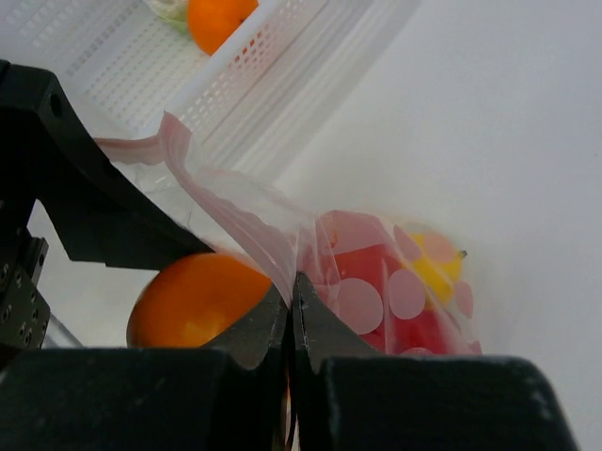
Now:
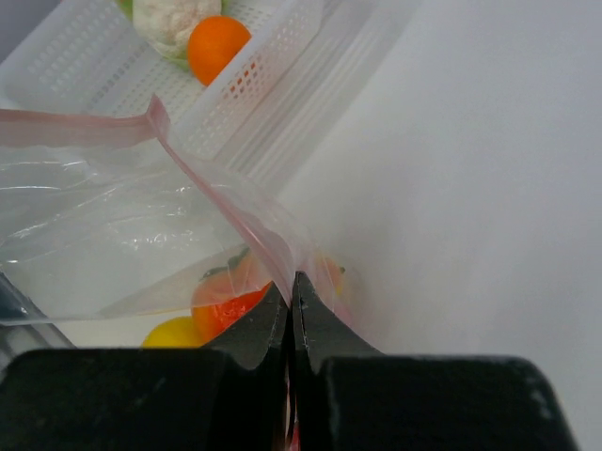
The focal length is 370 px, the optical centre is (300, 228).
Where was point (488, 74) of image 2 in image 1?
[503, 60]
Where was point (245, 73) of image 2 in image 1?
[251, 42]
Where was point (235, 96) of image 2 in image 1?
[239, 66]
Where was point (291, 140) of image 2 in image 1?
[294, 117]
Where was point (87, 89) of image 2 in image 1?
[74, 47]
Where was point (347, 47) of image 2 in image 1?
[357, 20]
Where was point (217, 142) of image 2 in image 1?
[217, 115]
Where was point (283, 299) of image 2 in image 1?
on the gripper
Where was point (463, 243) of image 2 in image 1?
[467, 236]
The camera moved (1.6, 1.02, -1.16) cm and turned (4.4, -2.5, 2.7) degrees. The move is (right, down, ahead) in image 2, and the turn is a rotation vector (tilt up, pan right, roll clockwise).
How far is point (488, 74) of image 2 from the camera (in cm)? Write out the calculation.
In image 1: (503, 60)
Lens distortion: small
Corrected for the turn = (503, 60) rotated by (-4.4, 2.5, -2.7) degrees = (510, 80)
Shift in x = 510 - 488 = 22 px
Pixels from centre = 510 - 300 = 210 px
Depth = (focal length * move right - pixels from centre * move ahead) / shift = (370 * 1.6 - 210 * (-1.16)) / 22 = (592 - (-243.6)) / 22 = 835.6 / 22 = 38.0 cm
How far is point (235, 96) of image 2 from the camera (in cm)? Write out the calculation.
In image 1: (239, 66)
Lens distortion: small
Corrected for the turn = (239, 66) rotated by (-4.4, 2.5, -2.7) degrees = (250, 102)
Shift in x = 250 - 235 = 15 px
Pixels from centre = 250 - 300 = -50 px
Depth = (focal length * move right - pixels from centre * move ahead) / shift = (370 * 1.6 - (-50) * (-1.16)) / 15 = (592 - 58) / 15 = 534 / 15 = 35.6 cm
